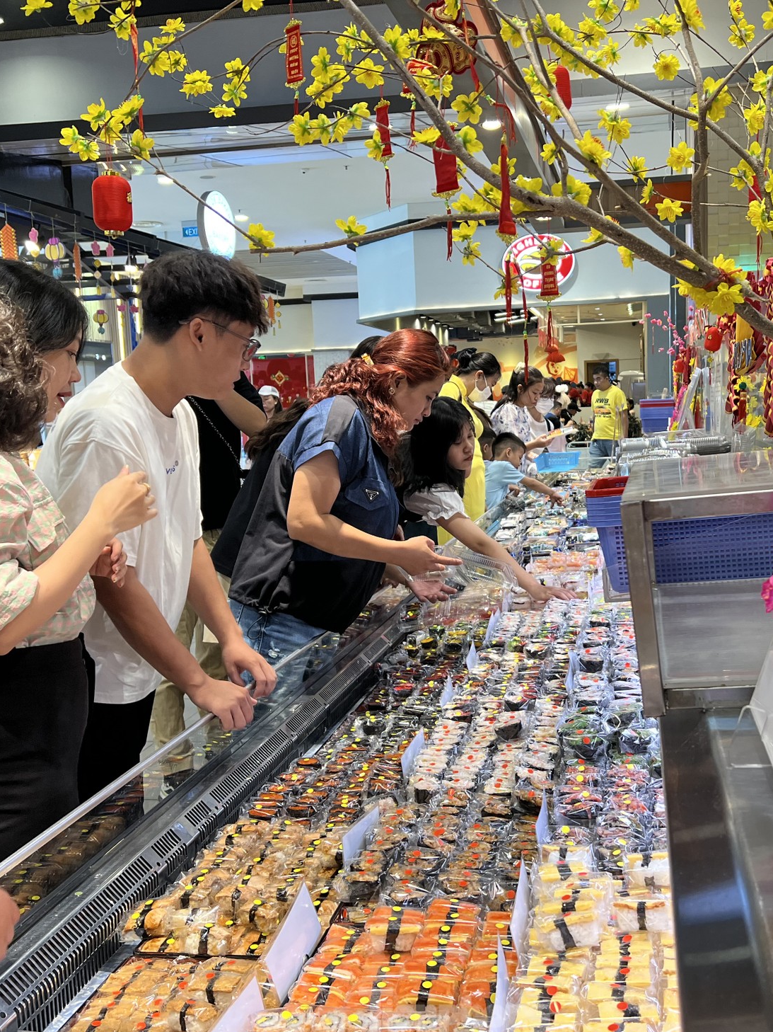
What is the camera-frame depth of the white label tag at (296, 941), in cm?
138.7
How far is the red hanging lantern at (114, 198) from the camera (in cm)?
306.2
